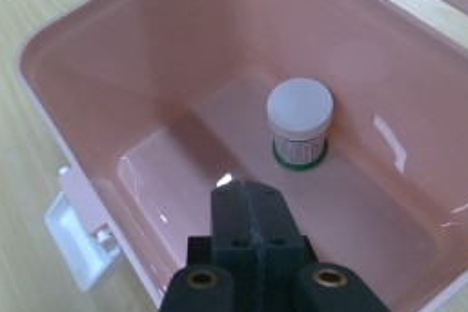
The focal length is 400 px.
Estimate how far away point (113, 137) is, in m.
0.30
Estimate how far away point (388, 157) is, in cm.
25.3
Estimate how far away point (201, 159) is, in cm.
30.2
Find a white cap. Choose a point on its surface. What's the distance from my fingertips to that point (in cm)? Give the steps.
Where the fingertips would meet: pixel (240, 214), depth ≈ 11.2 cm
White cap: pixel (299, 97), depth ≈ 24.5 cm
Ahead = object depth - fingertip depth = 24.5 - 11.2 = 13.3 cm
Right of the fingertips ≈ 4.7 cm
Down from the fingertips ≈ -6.4 cm
Total distance = sqrt(ahead^2 + right^2 + down^2) = sqrt(13.3^2 + 4.7^2 + (-6.4)^2) = 15.5 cm
